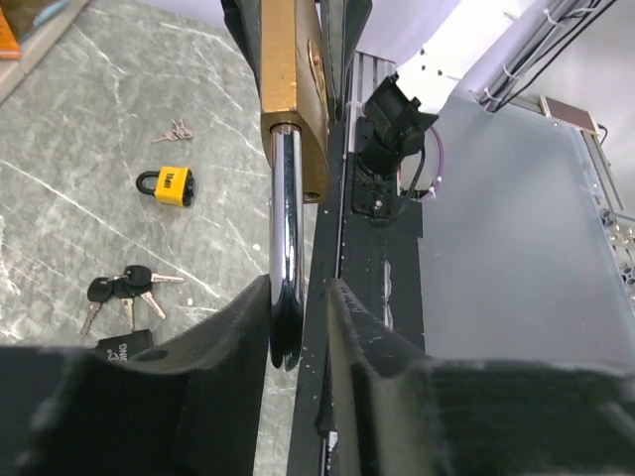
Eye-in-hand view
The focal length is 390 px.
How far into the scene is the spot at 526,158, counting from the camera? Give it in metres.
0.75 metres
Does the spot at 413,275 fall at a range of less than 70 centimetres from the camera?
yep
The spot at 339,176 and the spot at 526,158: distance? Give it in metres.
0.41 metres
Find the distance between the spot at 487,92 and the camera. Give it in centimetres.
78 centimetres
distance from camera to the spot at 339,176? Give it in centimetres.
59 centimetres
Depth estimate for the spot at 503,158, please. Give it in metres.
0.73 metres
